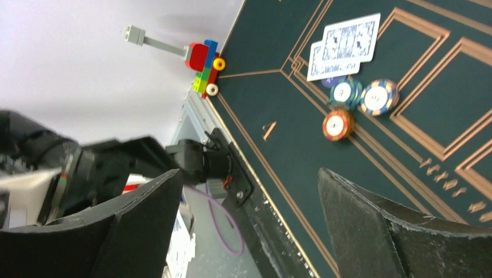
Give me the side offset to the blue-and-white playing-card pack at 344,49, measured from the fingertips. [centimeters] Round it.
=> Estimate: 14 cm to the right.
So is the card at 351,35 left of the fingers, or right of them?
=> right
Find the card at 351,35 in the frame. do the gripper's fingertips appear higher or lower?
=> In the frame, the gripper's fingertips appear lower than the card at 351,35.
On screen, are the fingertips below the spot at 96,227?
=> No.
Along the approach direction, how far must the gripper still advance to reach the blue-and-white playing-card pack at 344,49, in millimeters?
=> Around 273 mm forward.
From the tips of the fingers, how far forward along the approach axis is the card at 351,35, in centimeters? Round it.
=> 28 cm along the approach axis.
